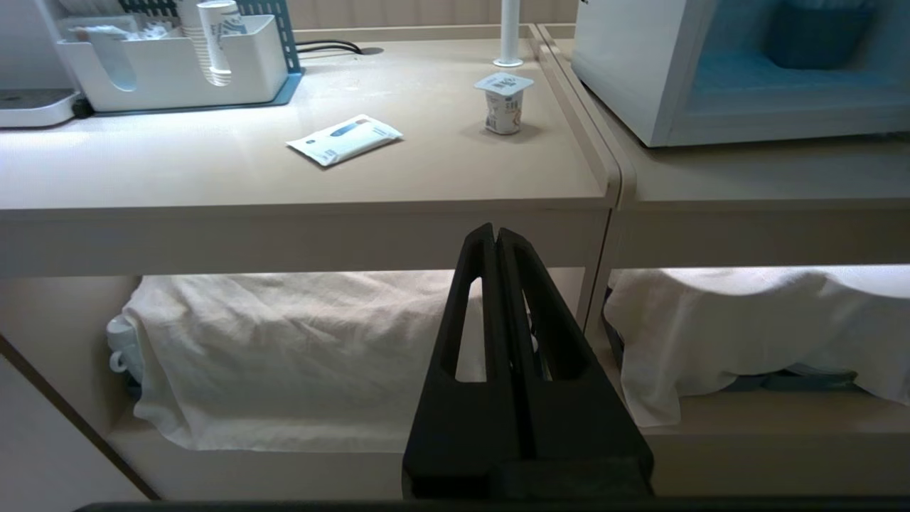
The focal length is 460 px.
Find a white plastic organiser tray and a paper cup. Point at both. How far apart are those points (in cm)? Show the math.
White plastic organiser tray: pixel (172, 84), depth ≈ 70.0 cm
Paper cup: pixel (503, 105), depth ≈ 59.4 cm
Gap across the image ≈ 49.6 cm
Depth gap = 70.0 - 59.4 = 10.6 cm
Total distance = √(gap across the image² + depth gap²) = √(49.6² + 10.6²) = 50.7 cm
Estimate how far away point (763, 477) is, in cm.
90.8
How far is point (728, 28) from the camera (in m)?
0.680
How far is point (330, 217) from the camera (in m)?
0.506
